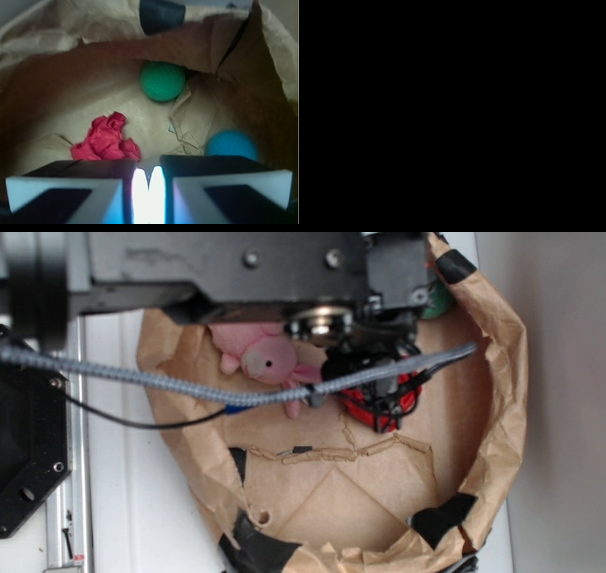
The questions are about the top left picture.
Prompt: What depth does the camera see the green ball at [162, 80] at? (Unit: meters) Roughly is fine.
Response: Around 0.15 m

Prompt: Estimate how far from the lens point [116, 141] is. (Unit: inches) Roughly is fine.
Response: Around 5 in

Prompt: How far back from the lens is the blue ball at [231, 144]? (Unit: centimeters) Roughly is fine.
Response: Around 13 cm

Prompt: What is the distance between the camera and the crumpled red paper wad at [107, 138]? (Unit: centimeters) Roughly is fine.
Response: Around 13 cm

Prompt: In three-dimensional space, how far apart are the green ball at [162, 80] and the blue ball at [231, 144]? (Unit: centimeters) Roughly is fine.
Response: Around 8 cm

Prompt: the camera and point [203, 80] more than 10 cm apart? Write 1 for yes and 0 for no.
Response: 1

